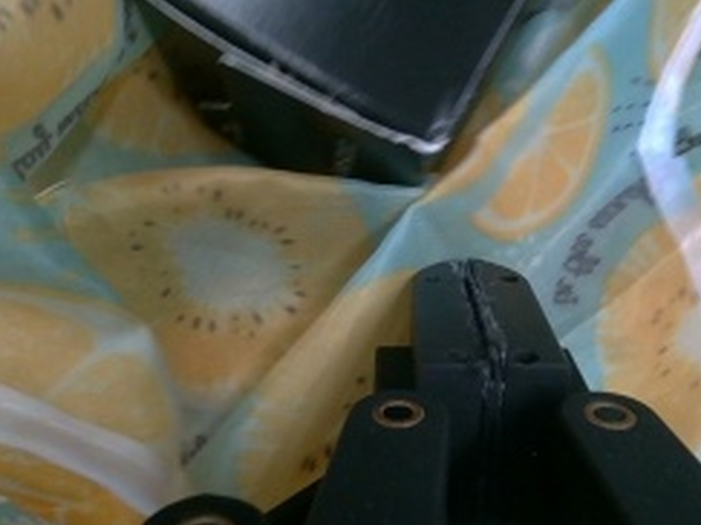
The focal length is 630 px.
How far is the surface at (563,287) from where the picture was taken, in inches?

~4.7 in

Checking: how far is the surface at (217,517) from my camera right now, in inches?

~2.4 in

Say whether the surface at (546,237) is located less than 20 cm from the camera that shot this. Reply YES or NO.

YES

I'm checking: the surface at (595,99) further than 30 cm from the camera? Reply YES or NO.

NO

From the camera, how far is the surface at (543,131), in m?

~0.120 m

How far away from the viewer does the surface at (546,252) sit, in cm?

~11.9 cm

